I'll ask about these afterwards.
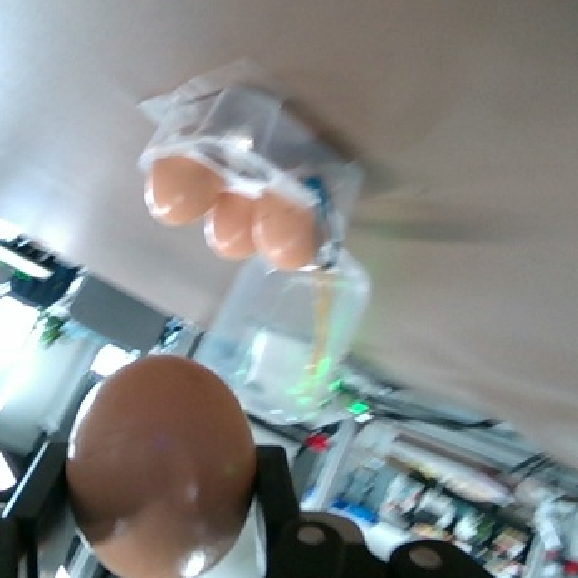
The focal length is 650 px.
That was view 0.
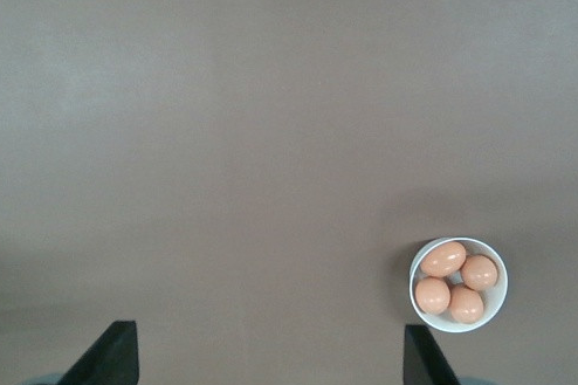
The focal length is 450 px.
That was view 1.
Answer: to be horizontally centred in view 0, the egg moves right.
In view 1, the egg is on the right.
